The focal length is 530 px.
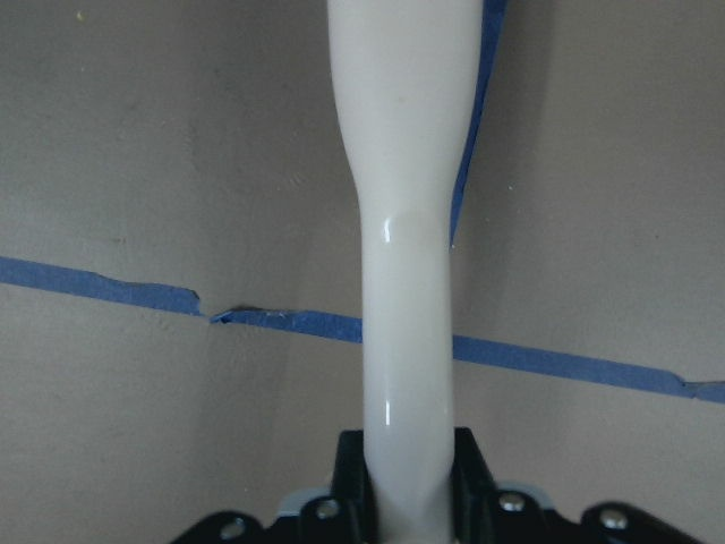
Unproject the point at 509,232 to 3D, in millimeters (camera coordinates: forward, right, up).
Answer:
(192, 53, 15)

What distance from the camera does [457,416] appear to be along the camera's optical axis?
0.21 m

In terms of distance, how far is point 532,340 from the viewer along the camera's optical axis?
20.2 centimetres

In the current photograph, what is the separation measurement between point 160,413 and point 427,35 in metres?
0.17

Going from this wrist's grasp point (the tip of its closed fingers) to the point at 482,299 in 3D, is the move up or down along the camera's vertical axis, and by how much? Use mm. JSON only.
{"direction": "up", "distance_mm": 48}

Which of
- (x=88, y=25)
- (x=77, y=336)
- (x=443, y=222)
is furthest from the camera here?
(x=77, y=336)

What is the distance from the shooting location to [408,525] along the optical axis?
129 millimetres

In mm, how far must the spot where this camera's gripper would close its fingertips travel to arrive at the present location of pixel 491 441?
66

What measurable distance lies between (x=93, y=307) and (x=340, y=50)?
13.4cm

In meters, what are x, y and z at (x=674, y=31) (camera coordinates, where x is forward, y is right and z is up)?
(0.176, 0.105, 0.082)

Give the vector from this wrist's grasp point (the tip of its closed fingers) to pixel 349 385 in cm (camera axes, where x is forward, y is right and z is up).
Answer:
(4.5, -1.8, 1.4)

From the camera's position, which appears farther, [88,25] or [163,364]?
[163,364]

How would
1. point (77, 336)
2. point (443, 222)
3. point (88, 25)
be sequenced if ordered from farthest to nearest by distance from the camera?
point (77, 336) → point (88, 25) → point (443, 222)

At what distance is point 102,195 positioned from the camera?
0.19 m

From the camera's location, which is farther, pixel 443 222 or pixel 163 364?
pixel 163 364

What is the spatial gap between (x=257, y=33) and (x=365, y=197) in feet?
0.26

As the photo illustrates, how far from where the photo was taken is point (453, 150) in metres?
0.13

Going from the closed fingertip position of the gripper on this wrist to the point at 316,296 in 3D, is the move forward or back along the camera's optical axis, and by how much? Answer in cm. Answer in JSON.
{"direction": "forward", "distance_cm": 3.6}

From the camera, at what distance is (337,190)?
0.614 feet

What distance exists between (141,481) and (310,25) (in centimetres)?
18.6

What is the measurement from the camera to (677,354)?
205 mm

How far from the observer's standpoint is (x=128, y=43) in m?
0.17

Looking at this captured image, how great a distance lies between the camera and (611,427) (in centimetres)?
21.2

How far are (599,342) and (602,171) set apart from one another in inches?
2.57

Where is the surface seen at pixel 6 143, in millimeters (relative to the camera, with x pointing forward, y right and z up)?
(181, -124, 45)

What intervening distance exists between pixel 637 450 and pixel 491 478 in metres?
0.12
